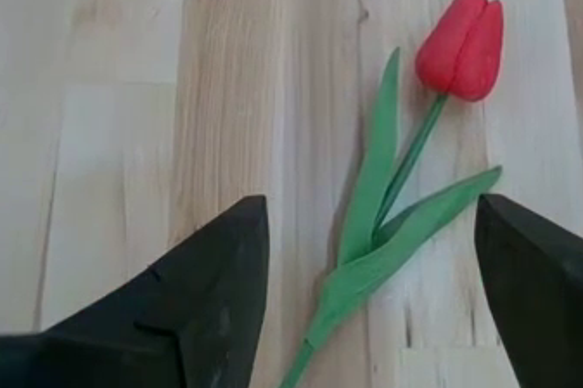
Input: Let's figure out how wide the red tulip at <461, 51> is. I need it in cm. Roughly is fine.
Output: Somewhere near 3 cm.
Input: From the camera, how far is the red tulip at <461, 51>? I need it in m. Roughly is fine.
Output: That's 0.22 m.
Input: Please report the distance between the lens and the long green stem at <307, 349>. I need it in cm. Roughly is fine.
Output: Maybe 21 cm.
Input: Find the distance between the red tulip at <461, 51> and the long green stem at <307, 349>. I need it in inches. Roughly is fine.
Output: It comes to 5 in.
